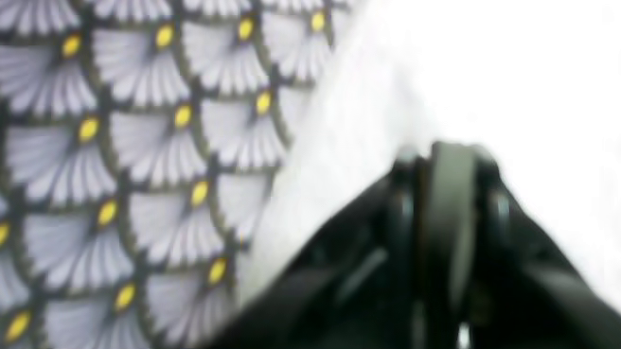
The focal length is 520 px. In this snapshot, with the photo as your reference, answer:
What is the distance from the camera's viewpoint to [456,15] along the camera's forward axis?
222mm

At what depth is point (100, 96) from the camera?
7.56 inches

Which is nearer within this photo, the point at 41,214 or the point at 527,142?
the point at 41,214

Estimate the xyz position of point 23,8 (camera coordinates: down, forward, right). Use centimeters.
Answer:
(-5.2, 19.4, -8.9)

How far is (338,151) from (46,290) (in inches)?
4.09

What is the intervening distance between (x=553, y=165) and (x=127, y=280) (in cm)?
17.4

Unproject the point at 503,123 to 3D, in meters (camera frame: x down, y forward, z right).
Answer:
(-0.023, 0.216, 0.084)

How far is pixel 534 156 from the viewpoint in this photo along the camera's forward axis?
21.5cm

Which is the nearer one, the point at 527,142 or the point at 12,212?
the point at 12,212

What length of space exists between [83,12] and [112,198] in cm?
6.2

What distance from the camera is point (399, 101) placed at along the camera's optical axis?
0.210 m

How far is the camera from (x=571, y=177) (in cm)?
21.6

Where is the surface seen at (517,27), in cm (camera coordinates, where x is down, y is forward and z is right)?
(-6.8, 22.7, 9.5)

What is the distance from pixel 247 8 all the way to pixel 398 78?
0.203ft

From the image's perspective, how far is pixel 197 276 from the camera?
0.187 metres

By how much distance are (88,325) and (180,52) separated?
0.096 metres

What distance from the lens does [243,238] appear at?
0.628 ft

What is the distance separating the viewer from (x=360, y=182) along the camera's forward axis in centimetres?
20.1

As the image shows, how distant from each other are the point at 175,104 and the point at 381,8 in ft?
0.292

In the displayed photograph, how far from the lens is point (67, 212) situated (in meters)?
0.185
